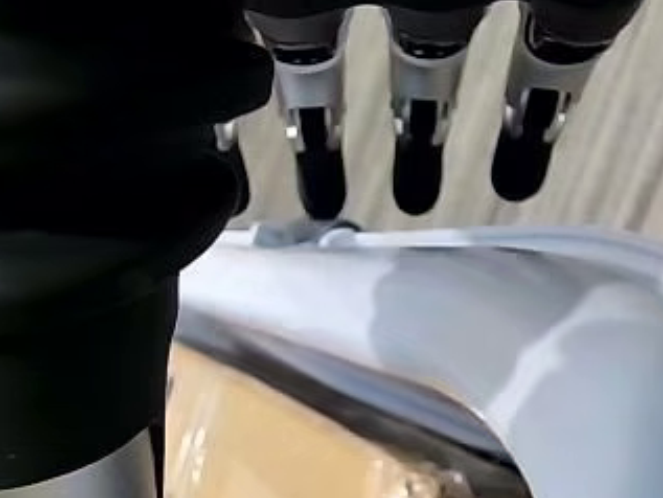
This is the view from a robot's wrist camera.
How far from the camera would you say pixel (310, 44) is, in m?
0.146 m
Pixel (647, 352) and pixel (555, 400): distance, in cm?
1.6 cm
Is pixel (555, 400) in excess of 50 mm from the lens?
yes
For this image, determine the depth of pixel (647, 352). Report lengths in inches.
3.8 in
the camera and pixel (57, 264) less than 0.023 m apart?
no
